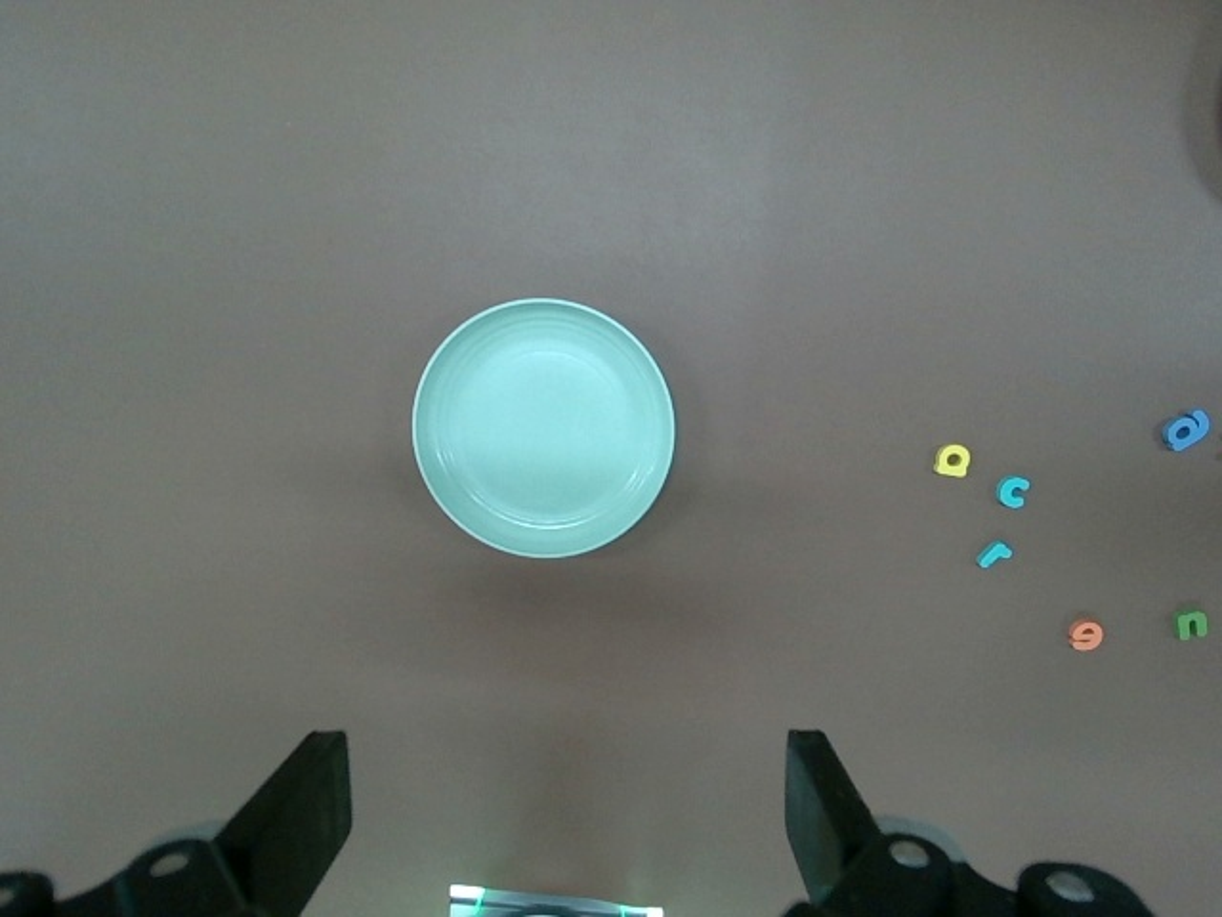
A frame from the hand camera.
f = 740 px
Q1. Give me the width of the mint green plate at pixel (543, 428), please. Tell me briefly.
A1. Close to 20 cm.

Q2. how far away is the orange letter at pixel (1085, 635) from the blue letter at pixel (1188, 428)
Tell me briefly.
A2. About 18 cm.

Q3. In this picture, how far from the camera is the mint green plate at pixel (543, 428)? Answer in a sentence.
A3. It's 58 cm away.

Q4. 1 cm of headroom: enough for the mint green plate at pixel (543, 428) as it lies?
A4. no

